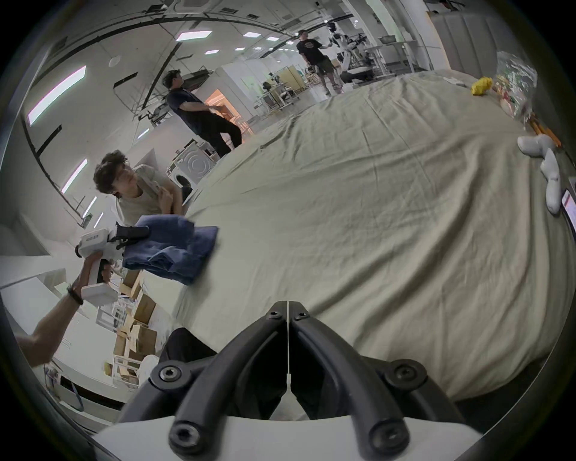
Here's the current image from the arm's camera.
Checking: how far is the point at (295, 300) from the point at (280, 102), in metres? about 6.746 m
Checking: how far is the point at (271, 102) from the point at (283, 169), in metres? about 6.839 m
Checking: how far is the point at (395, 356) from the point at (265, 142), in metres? about 0.853 m
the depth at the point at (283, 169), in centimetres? about 44.3 cm
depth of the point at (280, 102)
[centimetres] about 502.3 cm
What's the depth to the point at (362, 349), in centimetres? about 13.1 cm
